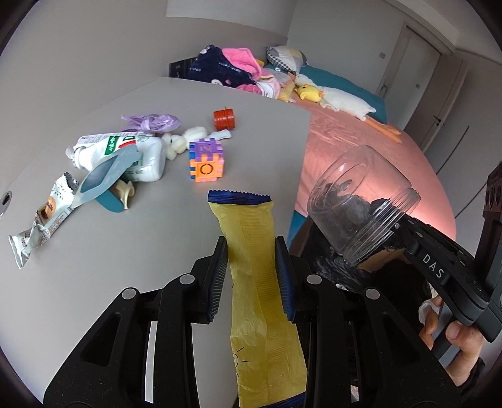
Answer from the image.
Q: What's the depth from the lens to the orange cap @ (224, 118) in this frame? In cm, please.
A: approximately 28.9 centimeters
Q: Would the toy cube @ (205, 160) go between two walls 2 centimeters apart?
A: no
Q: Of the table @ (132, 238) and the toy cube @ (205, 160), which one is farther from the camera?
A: the toy cube
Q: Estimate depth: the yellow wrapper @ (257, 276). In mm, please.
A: approximately 100 millimeters
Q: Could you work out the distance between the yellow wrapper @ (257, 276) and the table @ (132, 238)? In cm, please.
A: approximately 14.3 centimeters
